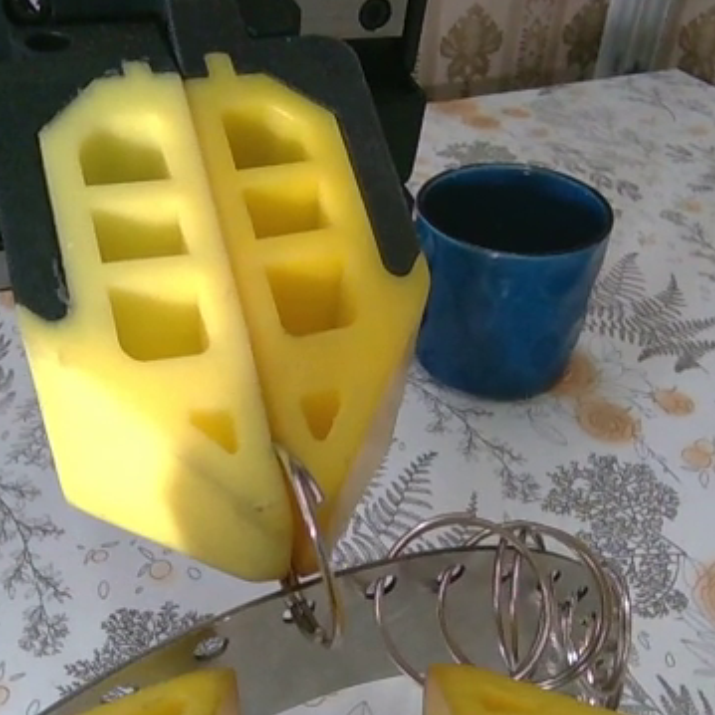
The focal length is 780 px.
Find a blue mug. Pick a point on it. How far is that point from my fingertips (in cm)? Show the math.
Where the fingertips would meet: pixel (332, 704), depth: about 9.3 cm
Blue mug: pixel (512, 234), depth: about 39.8 cm
Ahead = object depth - fingertip depth = 39.8 - 9.3 = 30.5 cm
Right of the fingertips: about 9.6 cm
Down from the fingertips: about -12.5 cm
Straight-line distance = sqrt(ahead^2 + right^2 + down^2) = sqrt(30.5^2 + 9.6^2 + (-12.5)^2) = 34.3 cm
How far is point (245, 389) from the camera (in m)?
0.088
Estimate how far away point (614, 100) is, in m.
0.690
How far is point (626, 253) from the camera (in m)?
0.489
